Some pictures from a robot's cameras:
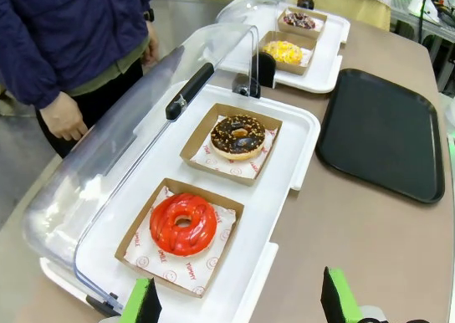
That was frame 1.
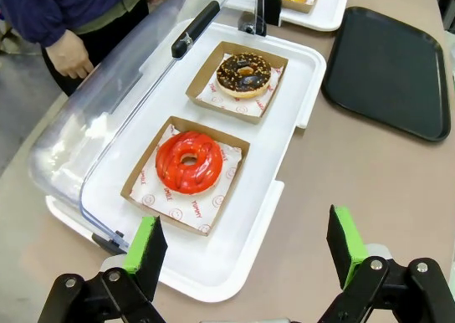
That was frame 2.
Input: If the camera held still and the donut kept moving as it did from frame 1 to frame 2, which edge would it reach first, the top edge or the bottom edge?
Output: the top edge
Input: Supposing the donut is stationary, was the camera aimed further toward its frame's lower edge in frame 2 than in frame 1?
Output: yes
